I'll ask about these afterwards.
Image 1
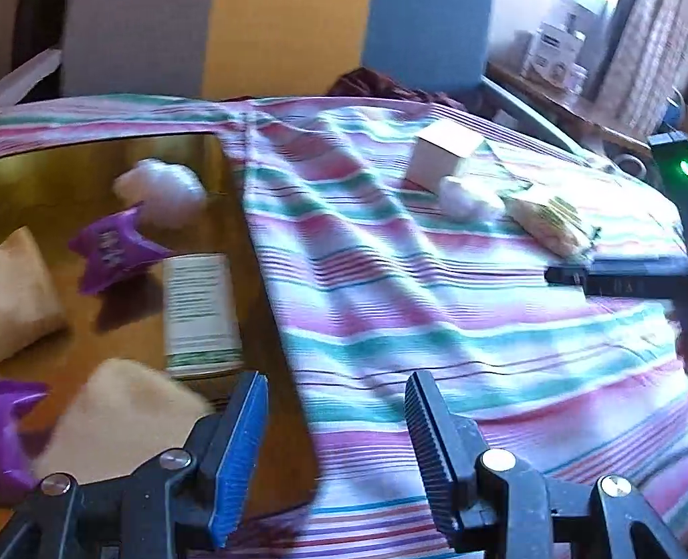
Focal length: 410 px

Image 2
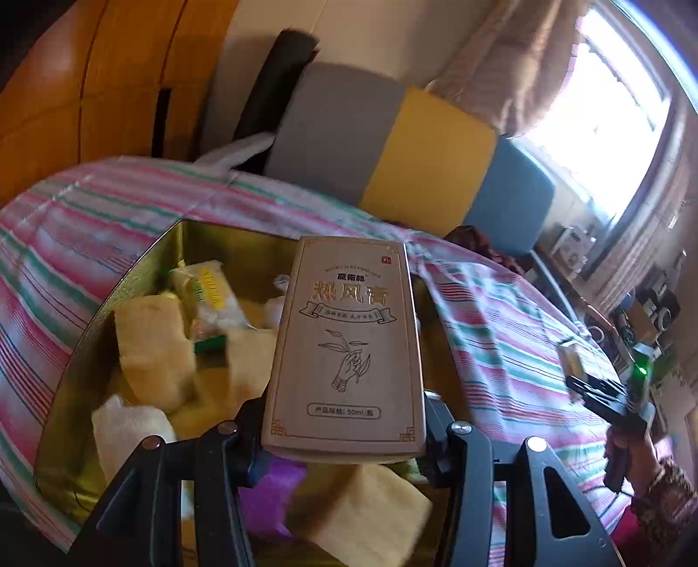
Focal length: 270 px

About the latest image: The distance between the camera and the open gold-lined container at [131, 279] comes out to 0.164m.
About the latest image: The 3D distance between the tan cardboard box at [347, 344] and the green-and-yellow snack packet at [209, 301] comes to 0.156m.
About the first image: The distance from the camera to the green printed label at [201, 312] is 0.179m.
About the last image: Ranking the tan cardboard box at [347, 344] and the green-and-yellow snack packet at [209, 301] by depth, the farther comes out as the green-and-yellow snack packet.
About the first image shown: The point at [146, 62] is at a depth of 0.790m.
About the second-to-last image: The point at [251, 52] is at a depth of 0.845m.
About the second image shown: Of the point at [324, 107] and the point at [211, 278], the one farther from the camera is the point at [324, 107].
